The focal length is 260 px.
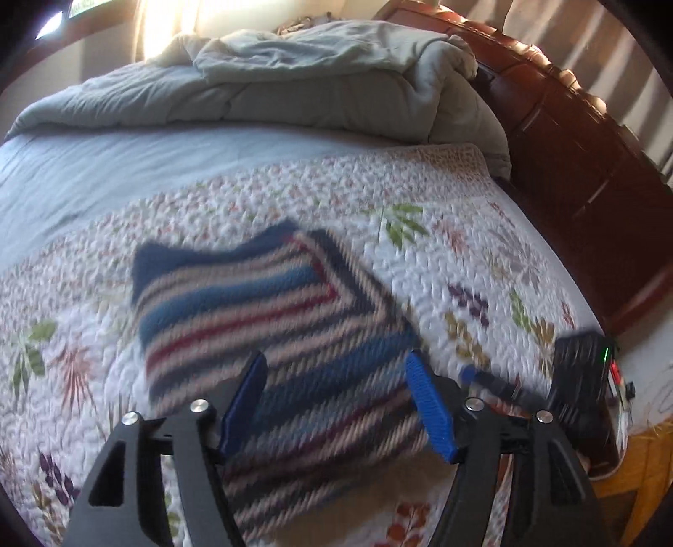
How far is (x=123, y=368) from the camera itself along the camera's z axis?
0.189 meters

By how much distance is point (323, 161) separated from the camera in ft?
1.420

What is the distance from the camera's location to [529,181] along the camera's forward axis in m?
0.638

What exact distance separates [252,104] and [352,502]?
683 mm

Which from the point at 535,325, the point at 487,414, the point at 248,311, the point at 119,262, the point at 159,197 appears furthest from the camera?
the point at 535,325

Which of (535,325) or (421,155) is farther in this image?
(421,155)

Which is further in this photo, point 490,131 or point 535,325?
point 490,131

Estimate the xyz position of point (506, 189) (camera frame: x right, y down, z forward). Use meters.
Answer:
(0.575, -0.327, 0.691)

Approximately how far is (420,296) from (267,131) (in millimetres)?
446

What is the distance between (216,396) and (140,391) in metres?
0.199

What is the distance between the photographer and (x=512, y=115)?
0.594 metres

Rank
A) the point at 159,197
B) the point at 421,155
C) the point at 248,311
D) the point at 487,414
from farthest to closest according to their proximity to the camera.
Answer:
the point at 421,155 > the point at 159,197 > the point at 248,311 > the point at 487,414

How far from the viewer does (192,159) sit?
1.245 ft

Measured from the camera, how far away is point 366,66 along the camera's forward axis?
1.362ft

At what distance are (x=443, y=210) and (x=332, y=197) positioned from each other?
22.6cm

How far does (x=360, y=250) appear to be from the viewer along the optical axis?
1.130 ft

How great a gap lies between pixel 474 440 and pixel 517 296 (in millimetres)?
467

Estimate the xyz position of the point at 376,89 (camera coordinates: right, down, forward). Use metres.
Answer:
(0.091, -0.442, 0.450)

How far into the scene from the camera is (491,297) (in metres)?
0.377

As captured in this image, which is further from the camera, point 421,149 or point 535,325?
point 421,149

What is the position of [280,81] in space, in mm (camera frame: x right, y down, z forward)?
(-118, -436, 411)

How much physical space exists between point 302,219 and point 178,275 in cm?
19.9

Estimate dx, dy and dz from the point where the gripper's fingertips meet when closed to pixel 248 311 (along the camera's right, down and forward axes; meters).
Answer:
(-0.066, -0.016, 0.057)

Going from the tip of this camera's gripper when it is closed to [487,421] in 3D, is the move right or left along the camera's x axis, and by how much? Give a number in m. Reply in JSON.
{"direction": "right", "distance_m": 0.048}

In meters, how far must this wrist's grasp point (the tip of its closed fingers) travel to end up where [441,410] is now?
0.067

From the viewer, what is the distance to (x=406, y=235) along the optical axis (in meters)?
0.385

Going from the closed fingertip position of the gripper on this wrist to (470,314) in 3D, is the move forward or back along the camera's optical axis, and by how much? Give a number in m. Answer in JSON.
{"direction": "forward", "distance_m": 0.211}
